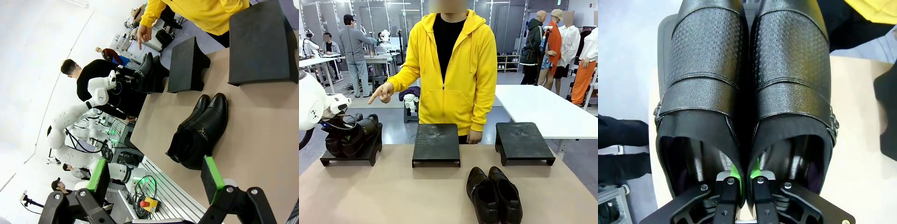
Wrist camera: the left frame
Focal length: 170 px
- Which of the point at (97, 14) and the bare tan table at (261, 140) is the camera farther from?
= point at (97, 14)
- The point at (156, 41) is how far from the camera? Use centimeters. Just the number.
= 408.4
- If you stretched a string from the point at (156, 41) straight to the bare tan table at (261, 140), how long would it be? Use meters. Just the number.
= 4.205
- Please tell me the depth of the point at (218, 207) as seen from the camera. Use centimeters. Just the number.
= 8.9
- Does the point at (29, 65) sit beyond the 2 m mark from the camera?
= Yep
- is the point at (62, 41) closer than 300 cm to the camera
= Nope
